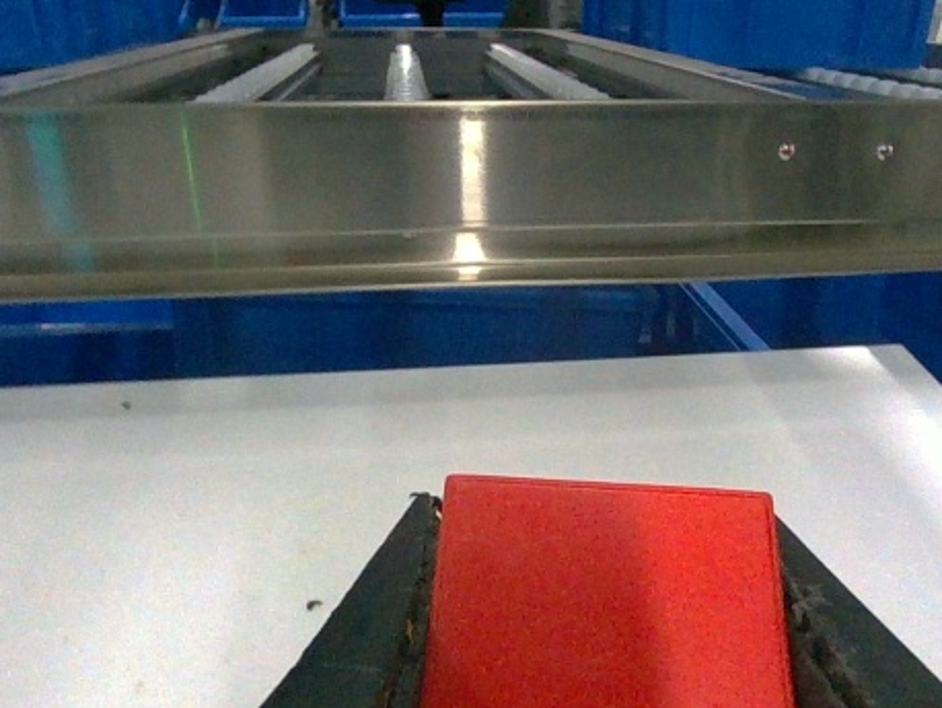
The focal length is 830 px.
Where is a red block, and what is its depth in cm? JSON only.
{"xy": [609, 661], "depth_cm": 7.5}
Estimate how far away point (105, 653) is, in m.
0.344
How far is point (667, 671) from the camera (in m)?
0.075
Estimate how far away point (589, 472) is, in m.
0.449
